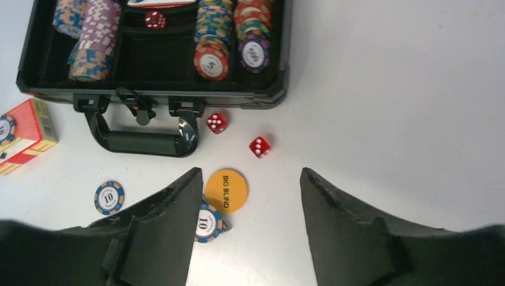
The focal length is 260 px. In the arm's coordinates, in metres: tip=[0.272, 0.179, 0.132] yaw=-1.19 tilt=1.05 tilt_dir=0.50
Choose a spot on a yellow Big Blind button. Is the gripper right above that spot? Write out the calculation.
Yellow Big Blind button: pixel (227, 190)
Spot straight below the gripper: (277, 176)
Gap right in the picture: about -0.056 m
Gap up in the picture: about -0.015 m
Picture right, in the arm's axes = (cos(yaw), sin(yaw)) = (cos(-1.19), sin(-1.19)) = (0.372, -0.928)
Picture up, in the arm's axes = (-sin(yaw), cos(yaw)) = (0.928, 0.372)
Move = gap right * picture right + gap up * picture up = -0.056 * (0.372, -0.928) + (-0.015) * (0.928, 0.372) = (-0.035, 0.046) m
Target = tip + move = (0.272, 0.179) + (-0.035, 0.046) = (0.237, 0.225) m
Length of the move = sqrt((-0.035)^2 + 0.046^2) = 0.058 m
Lined up (within 0.02 m)? 0.058 >= 0.02, so no
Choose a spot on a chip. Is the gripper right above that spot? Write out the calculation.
Chip: pixel (109, 195)
Spot straight below the gripper: (277, 176)
Gap right in the picture: about -0.206 m
Gap up in the picture: about -0.022 m
Picture right, in the arm's axes = (cos(yaw), sin(yaw)) = (cos(-1.19), sin(-1.19)) = (0.372, -0.928)
Picture up, in the arm's axes = (-sin(yaw), cos(yaw)) = (0.928, 0.372)
Move = gap right * picture right + gap up * picture up = -0.206 * (0.372, -0.928) + (-0.022) * (0.928, 0.372) = (-0.097, 0.183) m
Target = tip + move = (0.272, 0.179) + (-0.097, 0.183) = (0.175, 0.362) m
Length of the move = sqrt((-0.097)^2 + 0.183^2) = 0.207 m
Lined up (within 0.02 m)? 0.207 >= 0.02, so no
